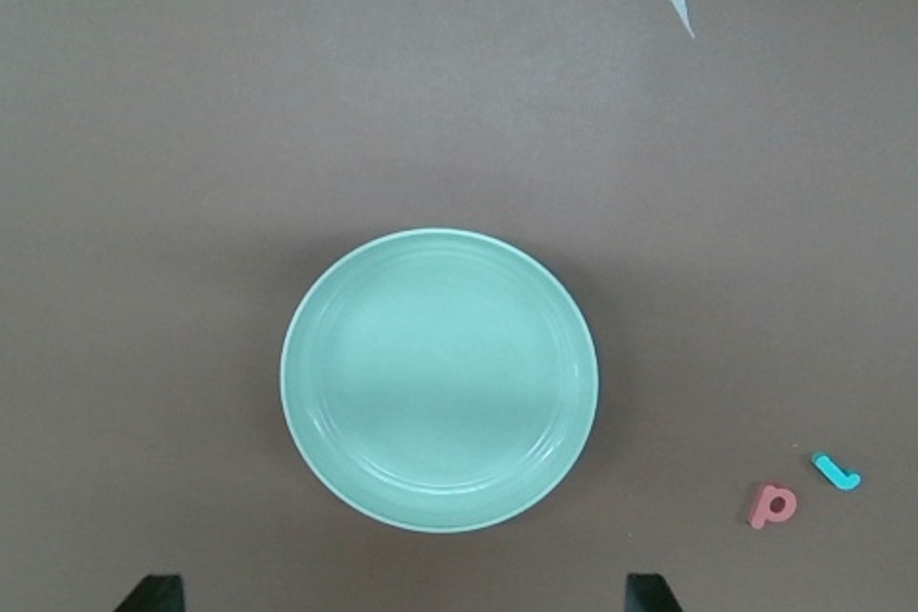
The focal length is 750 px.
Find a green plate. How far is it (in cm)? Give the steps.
Position in the image: (441, 366)
Opposite edges: (281, 381), (597, 381)
Size in the image = 597 - 281 = 316 px
Actual size ≈ 19.7 cm
Distance from the camera = focal length * actual size / size in the image = 750 * 19.7 / 316 = 46.8 cm
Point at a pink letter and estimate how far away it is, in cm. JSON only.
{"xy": [776, 503], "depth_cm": 49.8}
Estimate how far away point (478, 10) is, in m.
0.444
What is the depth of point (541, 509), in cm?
50.6
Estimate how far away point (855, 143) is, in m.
0.451
